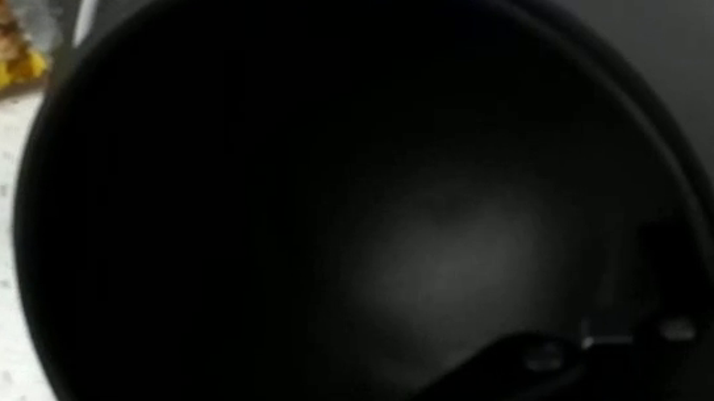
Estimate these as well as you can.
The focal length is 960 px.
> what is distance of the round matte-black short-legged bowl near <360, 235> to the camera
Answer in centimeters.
approx. 20.4cm
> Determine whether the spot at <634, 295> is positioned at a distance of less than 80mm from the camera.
no
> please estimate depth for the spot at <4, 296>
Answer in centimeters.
approx. 26.1cm
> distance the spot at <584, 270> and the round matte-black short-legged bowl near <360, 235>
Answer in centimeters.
approx. 4.7cm
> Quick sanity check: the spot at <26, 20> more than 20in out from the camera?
no
